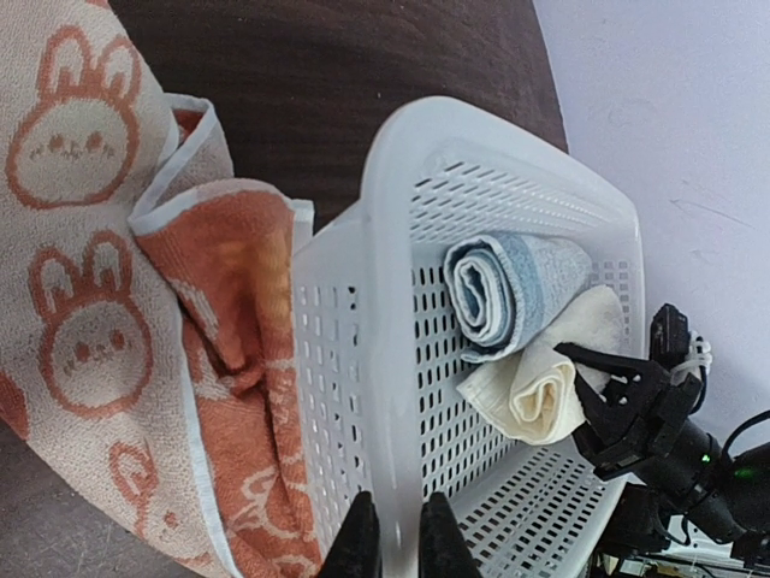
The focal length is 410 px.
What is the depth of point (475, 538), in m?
0.235
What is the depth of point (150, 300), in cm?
14.4
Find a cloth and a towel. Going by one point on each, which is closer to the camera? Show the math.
Cloth: pixel (100, 285), depth ≈ 12.8 cm
Towel: pixel (511, 282), depth ≈ 24.2 cm
Depths: 12.8 < 24.2
Answer: cloth
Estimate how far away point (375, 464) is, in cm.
8.3
